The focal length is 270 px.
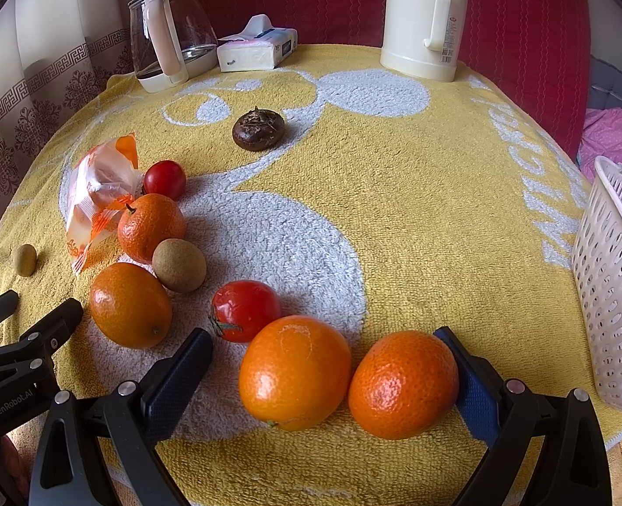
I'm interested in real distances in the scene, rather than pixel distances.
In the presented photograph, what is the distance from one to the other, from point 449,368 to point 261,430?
72 millimetres

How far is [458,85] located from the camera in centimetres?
29.8

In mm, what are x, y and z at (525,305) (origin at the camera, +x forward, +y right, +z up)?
(112, 119, -29)

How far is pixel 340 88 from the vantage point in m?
0.256

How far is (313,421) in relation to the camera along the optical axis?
0.076m

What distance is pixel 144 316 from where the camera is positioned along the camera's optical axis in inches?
3.70

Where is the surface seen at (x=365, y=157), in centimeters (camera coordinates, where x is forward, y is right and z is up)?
(18.4, 3.9, 6.9)

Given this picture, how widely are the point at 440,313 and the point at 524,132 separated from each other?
285mm

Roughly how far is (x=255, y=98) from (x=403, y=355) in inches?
10.99

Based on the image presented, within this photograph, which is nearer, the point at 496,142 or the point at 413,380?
the point at 413,380

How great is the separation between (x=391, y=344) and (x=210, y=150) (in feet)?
0.653

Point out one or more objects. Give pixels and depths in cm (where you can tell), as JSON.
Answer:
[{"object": "dark wrinkled fruit", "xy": [258, 129], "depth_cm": 18.1}, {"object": "mandarin", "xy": [151, 227], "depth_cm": 11.7}, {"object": "white basket", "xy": [619, 284]}, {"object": "cherry tomato", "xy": [165, 180], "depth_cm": 15.3}, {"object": "yellow towel", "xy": [409, 214], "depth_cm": 15.2}, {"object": "brown round fruit", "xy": [179, 266], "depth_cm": 11.2}]

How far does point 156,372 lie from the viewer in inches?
2.94

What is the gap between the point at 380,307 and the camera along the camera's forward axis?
0.119m

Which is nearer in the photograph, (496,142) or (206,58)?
(496,142)

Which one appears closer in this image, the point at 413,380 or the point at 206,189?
the point at 413,380

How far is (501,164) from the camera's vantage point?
7.38 inches

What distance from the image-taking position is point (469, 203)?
158mm
